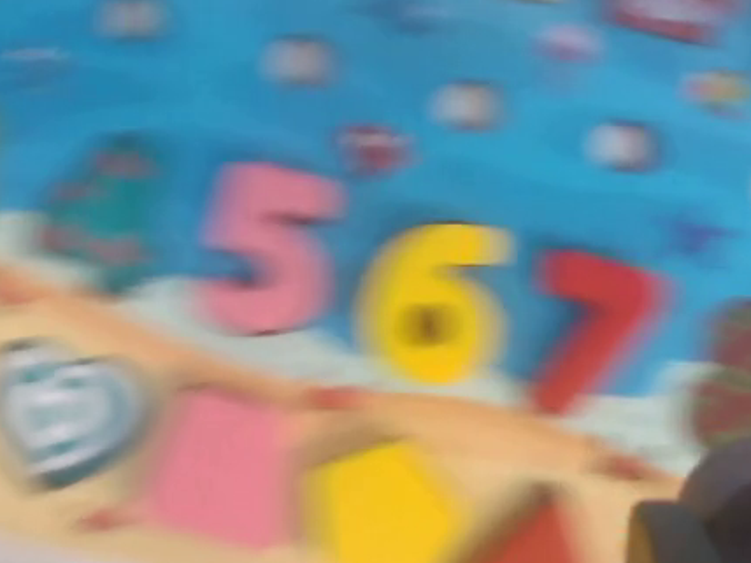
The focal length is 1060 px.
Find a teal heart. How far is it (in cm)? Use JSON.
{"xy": [71, 416], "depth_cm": 25.7}
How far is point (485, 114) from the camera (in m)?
0.26
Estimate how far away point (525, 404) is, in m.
0.26
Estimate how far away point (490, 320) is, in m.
0.26
